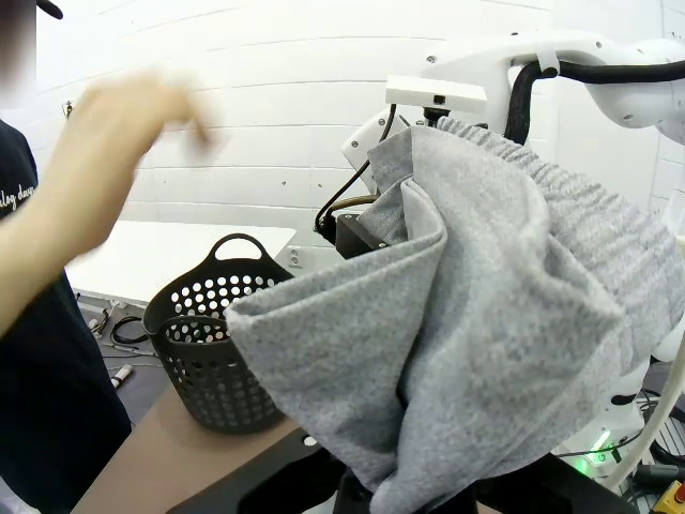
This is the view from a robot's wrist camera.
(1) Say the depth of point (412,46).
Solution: 1.48 m
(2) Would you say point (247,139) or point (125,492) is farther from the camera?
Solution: point (247,139)
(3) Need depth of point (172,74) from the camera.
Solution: 1.66 m
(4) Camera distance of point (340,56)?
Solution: 1.54 m
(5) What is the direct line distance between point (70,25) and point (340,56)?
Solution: 1.73 m
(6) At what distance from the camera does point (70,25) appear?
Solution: 1.59 m
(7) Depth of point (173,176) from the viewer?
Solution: 1.88 m
